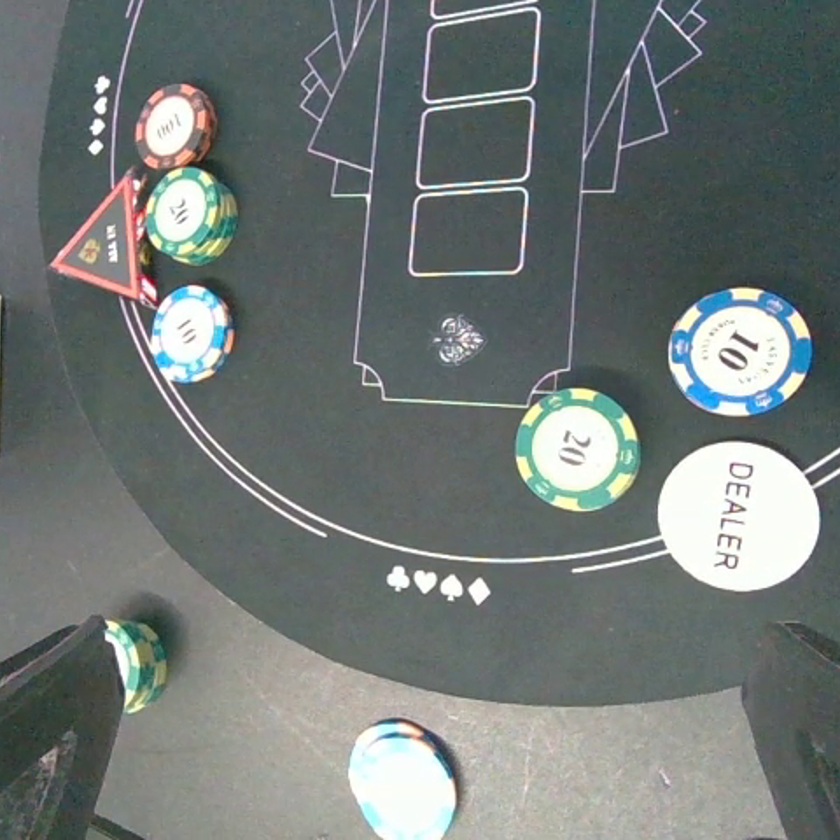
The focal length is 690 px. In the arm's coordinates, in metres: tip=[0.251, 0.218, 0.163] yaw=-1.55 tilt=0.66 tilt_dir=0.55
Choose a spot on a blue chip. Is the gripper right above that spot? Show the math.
Blue chip: pixel (741, 349)
Where the gripper would land: (590, 560)
Offset right in the picture ≈ 0.050 m
Offset up in the picture ≈ 0.068 m
Picture right, in the arm's axes = (cos(yaw), sin(yaw)) = (cos(-1.55), sin(-1.55)) = (0.021, -1.000)
Picture up, in the arm's axes = (-sin(yaw), cos(yaw)) = (1.000, 0.021)
Move = offset right * picture right + offset up * picture up = 0.050 * (0.021, -1.000) + 0.068 * (1.000, 0.021) = (0.069, -0.049) m
Goal = tip + move = (0.251, 0.218) + (0.069, -0.049) = (0.320, 0.169) m
Length of the move = sqrt(0.069^2 + (-0.049)^2) = 0.085 m
Lined up (within 0.02 m)? 0.085 >= 0.02, so no
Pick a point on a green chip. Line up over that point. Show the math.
Green chip: pixel (578, 447)
Where the gripper would land: (590, 560)
Offset right in the picture ≈ 0.000 m
Offset up in the picture ≈ 0.038 m
Picture right, in the arm's axes = (cos(yaw), sin(yaw)) = (cos(-1.55), sin(-1.55)) = (0.021, -1.000)
Picture up, in the arm's axes = (-sin(yaw), cos(yaw)) = (1.000, 0.021)
Move = offset right * picture right + offset up * picture up = 0.000 * (0.021, -1.000) + 0.038 * (1.000, 0.021) = (0.038, 0.001) m
Goal = tip + move = (0.251, 0.218) + (0.038, 0.001) = (0.289, 0.219) m
Length of the move = sqrt(0.038^2 + 0.001^2) = 0.038 m
Lined up before the move (within 0.02 m)? 0.038 >= 0.02, so no
